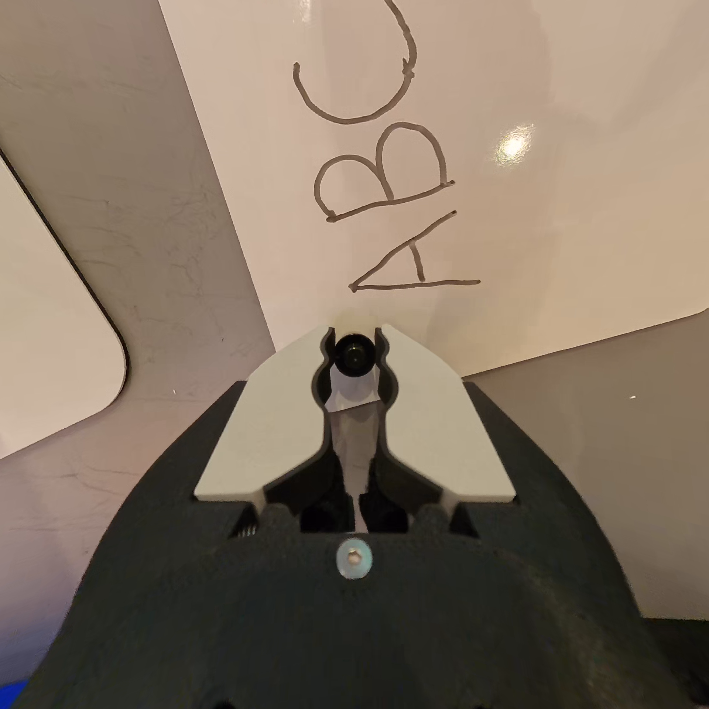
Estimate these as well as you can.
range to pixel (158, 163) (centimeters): 13.0
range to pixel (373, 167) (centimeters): 13.3
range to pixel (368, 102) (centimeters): 12.8
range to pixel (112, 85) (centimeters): 12.4
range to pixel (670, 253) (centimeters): 14.5
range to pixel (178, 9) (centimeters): 11.9
